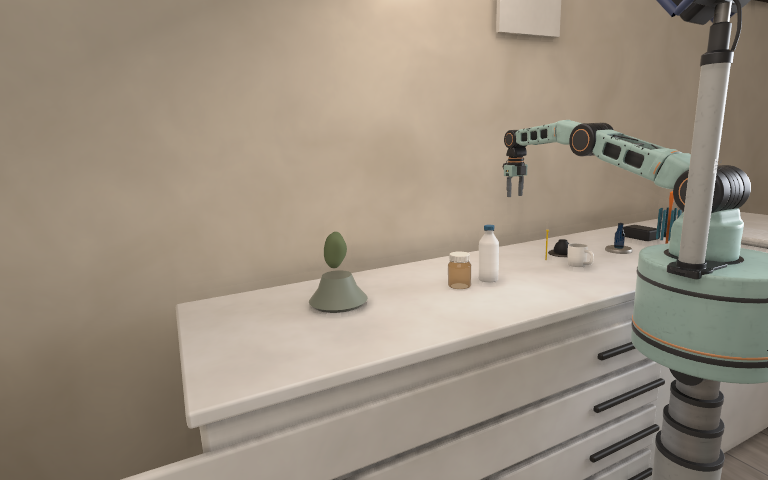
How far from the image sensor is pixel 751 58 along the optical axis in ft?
9.06

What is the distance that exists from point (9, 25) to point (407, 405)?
4.789 feet

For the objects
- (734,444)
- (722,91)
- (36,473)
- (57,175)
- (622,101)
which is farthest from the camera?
(622,101)

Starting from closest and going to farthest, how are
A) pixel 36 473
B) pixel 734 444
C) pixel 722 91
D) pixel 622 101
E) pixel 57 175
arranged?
1. pixel 722 91
2. pixel 57 175
3. pixel 36 473
4. pixel 734 444
5. pixel 622 101

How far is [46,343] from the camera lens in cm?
137.6

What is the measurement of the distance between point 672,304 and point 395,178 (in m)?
1.06

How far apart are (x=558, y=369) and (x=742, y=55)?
268.7 centimetres

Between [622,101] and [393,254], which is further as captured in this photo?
[622,101]

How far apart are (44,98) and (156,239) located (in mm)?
499

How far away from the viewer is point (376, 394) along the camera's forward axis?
102.9 centimetres

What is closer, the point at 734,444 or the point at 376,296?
the point at 376,296

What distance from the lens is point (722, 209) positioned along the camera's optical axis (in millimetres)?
1090

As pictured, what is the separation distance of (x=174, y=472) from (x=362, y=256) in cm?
108.8

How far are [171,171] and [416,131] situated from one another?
933mm

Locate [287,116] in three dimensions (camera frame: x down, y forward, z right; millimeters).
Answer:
(-440, 1572, -344)

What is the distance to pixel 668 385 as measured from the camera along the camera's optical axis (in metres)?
1.59

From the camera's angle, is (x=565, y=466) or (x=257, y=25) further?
(x=257, y=25)

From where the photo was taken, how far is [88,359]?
1.44 m

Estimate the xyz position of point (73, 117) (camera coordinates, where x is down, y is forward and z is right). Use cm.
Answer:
(-36.1, 130.0, -91.4)

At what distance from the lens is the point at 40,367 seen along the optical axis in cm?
138.1

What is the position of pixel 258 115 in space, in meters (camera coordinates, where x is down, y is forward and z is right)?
(-0.431, 1.528, -0.434)

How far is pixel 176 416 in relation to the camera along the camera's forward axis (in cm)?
159.6

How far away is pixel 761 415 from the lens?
6.534 ft
